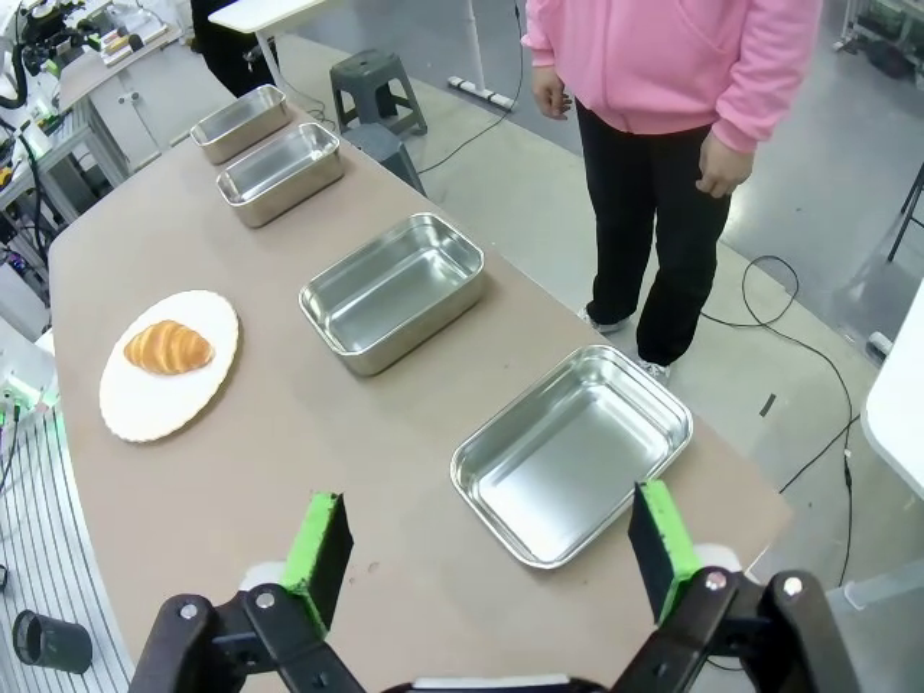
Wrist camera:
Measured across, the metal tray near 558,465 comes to 13.2 cm.
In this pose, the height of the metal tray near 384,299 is 5.4 cm.
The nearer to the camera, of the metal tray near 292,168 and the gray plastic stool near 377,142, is the metal tray.
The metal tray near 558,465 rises 4.7 cm from the tabletop.
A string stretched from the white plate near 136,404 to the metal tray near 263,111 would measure 57.0 cm.
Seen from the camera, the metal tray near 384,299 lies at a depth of 58.7 cm.
